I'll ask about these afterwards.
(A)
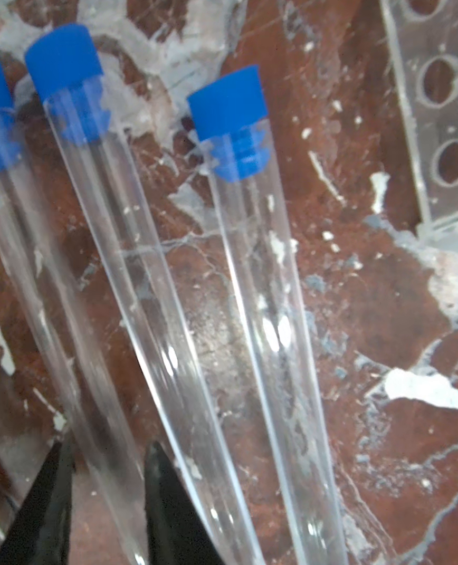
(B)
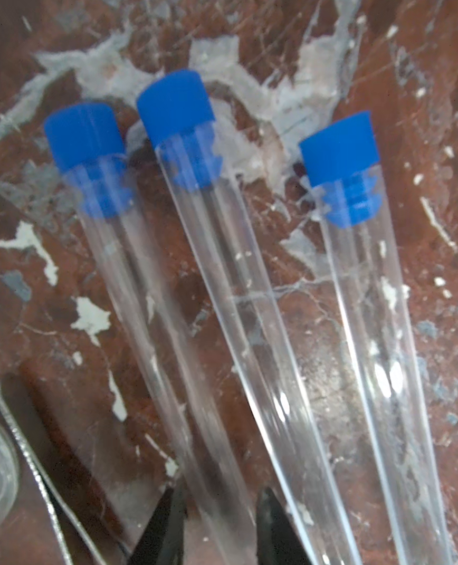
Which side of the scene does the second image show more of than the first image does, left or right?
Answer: Left
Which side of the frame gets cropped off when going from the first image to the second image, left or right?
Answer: Right
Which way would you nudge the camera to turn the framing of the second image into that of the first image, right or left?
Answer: Right
